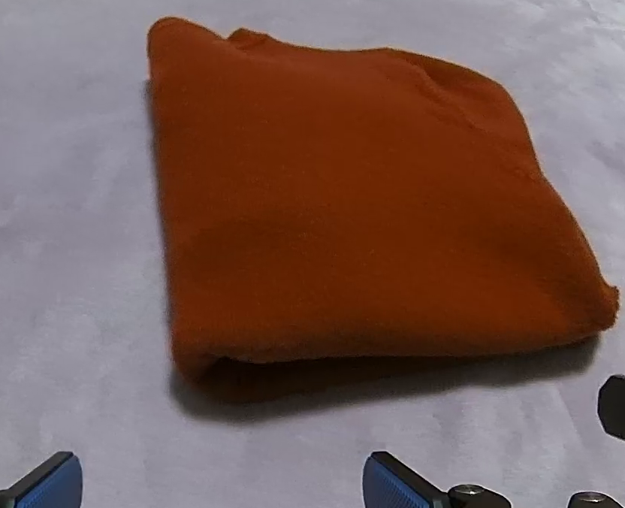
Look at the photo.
**Say how much deeper the spot at (601,341) sits than the spot at (140,404). A rough figure will do.**
About 2 in

**Say how much deeper the spot at (592,55) sits than the spot at (453,297). A rough figure will do.**
About 10 in

**Say how much deeper the spot at (583,55) sits than the spot at (201,373). A rough figure will do.**
About 11 in

**The spot at (405,331) — depth? A rough figure will do.**
About 9 in

**Distance of the spot at (201,373) relative to the spot at (601,341)? A rough figure will do.**
About 9 in

